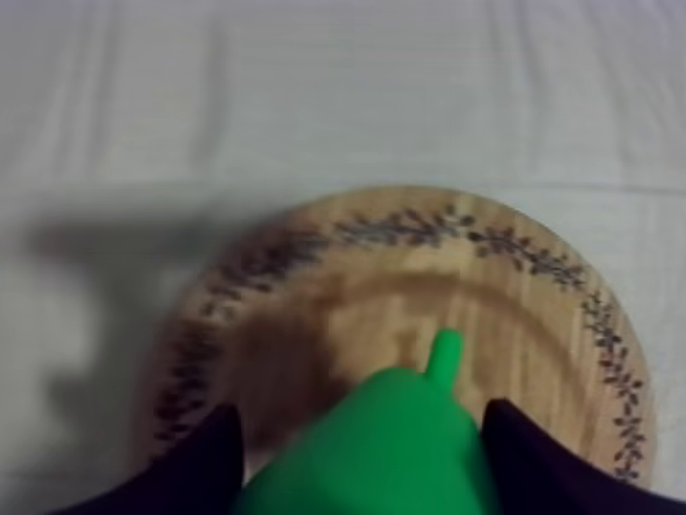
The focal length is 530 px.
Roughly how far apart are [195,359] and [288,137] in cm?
14.4

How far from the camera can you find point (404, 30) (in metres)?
0.341

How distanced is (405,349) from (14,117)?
29.6 centimetres

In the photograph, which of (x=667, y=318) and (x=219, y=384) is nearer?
(x=219, y=384)

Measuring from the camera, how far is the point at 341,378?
0.302 metres

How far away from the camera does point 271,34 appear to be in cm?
32.8

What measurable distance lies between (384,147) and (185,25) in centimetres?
15.8

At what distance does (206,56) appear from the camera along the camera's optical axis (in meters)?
0.320

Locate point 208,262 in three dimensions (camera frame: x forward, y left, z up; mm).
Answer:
(300, 77, -3)

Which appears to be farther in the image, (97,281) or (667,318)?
(667,318)

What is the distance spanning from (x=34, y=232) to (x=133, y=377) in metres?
0.110

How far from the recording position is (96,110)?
30.7 cm

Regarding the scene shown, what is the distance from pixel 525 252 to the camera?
1.073ft

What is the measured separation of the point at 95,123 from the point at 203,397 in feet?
0.604

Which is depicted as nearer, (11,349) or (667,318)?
(11,349)

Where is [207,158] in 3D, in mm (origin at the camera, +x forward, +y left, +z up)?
(311, 82, 60)

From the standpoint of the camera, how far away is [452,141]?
33.3cm

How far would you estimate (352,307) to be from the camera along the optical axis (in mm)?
311

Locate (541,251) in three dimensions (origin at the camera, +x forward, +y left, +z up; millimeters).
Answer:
(328, -129, 4)

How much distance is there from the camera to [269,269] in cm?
30.5

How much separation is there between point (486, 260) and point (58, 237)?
10.49 inches
